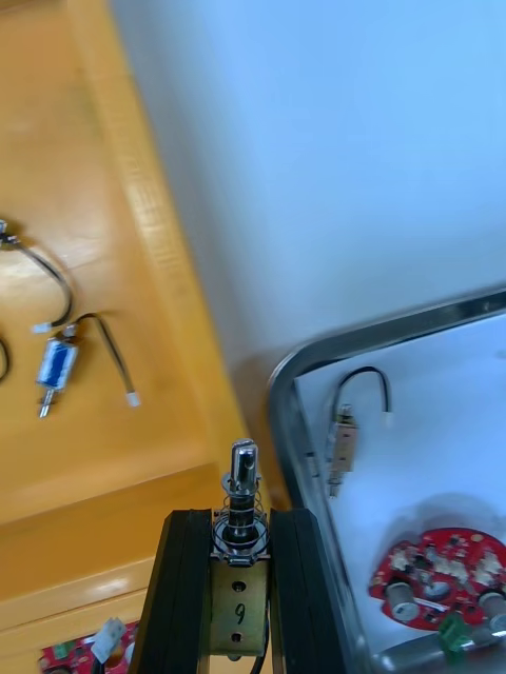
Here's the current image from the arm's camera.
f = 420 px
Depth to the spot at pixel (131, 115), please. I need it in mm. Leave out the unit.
160

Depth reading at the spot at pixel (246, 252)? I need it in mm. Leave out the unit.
237

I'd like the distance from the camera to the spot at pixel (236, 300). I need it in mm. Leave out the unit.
241

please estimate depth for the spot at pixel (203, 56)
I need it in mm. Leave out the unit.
220

